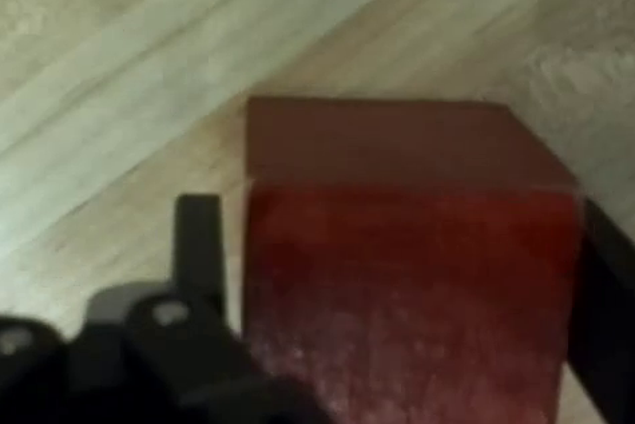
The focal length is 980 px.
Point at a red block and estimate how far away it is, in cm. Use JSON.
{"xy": [408, 335], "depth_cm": 15.0}
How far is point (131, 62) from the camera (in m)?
0.193
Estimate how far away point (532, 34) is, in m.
0.187
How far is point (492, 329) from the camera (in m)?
0.149
